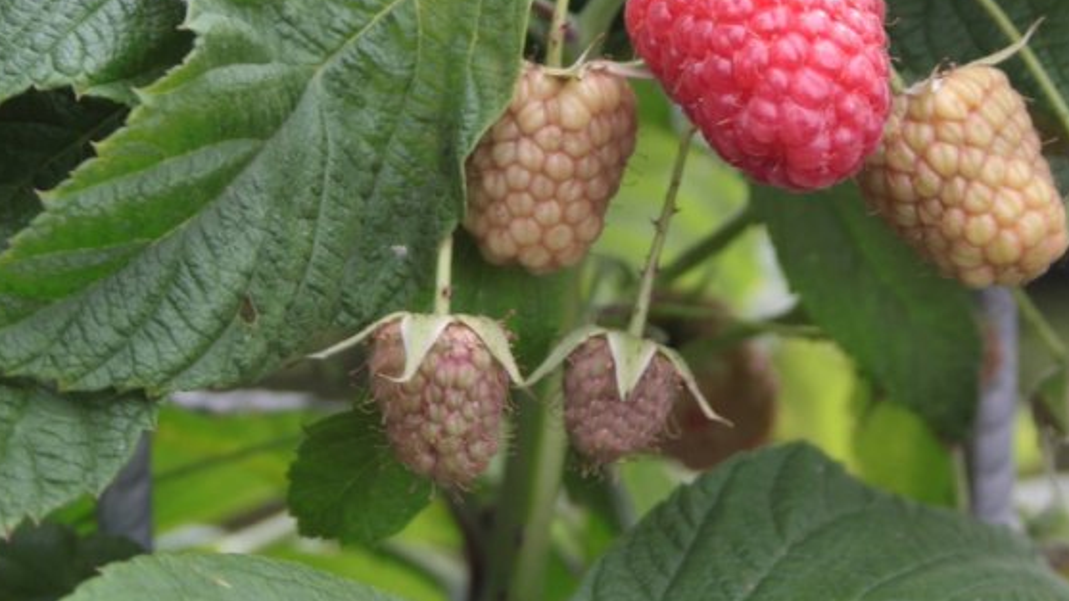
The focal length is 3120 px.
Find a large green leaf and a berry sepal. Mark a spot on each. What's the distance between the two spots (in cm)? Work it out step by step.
Large green leaf: at (271, 135), depth ≈ 24.5 cm
Berry sepal: at (428, 336), depth ≈ 24.5 cm
Gap in the image plane ≈ 2.0 cm
Depth gap = 24.5 − 24.5 = 0.0 cm
Distance = √(gap in the image plane² + depth gap²) = √(2.0² + 0.0²) = 2.0 cm
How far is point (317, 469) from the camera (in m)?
0.267
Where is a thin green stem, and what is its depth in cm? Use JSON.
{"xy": [1016, 39], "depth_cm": 26.8}
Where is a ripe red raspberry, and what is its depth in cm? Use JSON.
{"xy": [768, 33], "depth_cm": 23.8}
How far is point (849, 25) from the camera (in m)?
0.241
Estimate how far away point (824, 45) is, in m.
0.239
